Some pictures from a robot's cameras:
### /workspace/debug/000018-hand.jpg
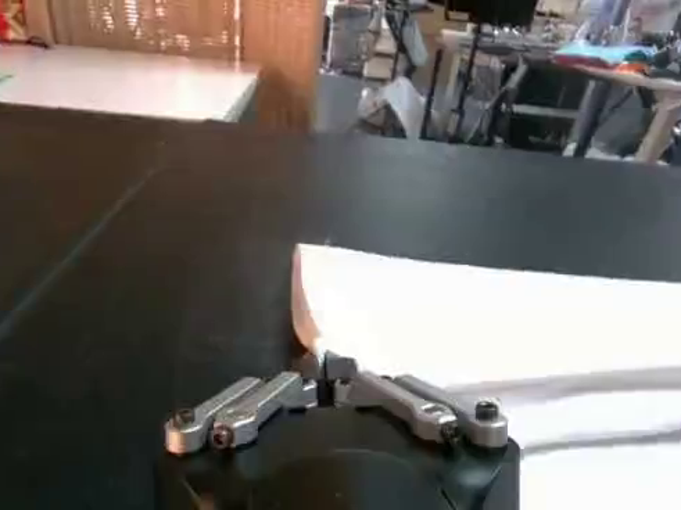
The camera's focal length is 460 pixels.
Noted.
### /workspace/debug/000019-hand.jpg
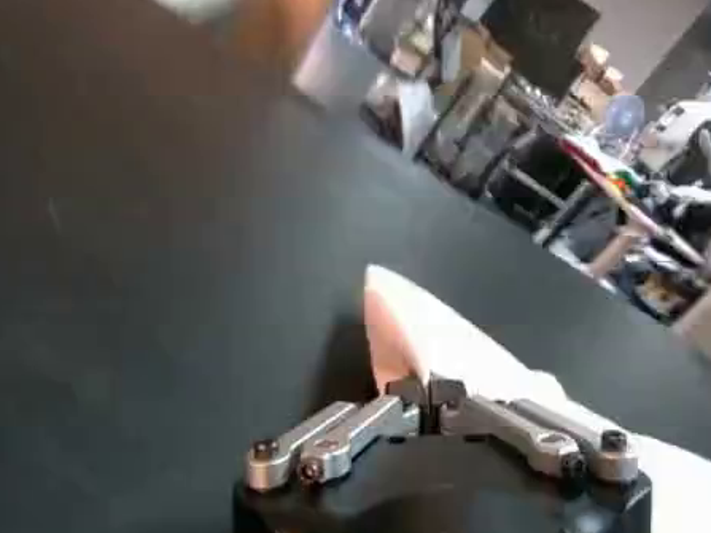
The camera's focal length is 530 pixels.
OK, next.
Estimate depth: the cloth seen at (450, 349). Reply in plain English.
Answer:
Its depth is about 25.9 centimeters.
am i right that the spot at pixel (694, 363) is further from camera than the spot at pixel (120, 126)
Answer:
Yes.
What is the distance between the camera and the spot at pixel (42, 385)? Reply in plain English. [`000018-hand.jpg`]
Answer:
The depth is 19.4 centimeters.
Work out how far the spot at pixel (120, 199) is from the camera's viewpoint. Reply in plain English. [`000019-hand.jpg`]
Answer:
The spot at pixel (120, 199) sits about 27.6 centimeters away.
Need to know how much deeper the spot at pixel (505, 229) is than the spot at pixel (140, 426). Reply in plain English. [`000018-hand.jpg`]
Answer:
20.9 centimeters farther.
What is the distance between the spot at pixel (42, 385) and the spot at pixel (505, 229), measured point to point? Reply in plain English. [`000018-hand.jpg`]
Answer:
They're about 34.6 centimeters apart.
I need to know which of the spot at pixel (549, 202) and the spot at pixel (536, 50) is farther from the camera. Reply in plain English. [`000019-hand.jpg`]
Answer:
Probably the spot at pixel (549, 202).
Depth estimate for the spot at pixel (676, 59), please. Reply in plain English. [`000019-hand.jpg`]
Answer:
Its depth is about 672.3 centimeters.
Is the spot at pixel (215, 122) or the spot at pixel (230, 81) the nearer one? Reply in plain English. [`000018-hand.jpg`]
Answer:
That's the spot at pixel (215, 122).
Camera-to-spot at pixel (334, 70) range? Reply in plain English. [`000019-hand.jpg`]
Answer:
Approximately 443.2 centimeters.
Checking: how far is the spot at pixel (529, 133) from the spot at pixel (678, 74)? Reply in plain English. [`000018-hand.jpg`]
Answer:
approx 235.4 centimeters
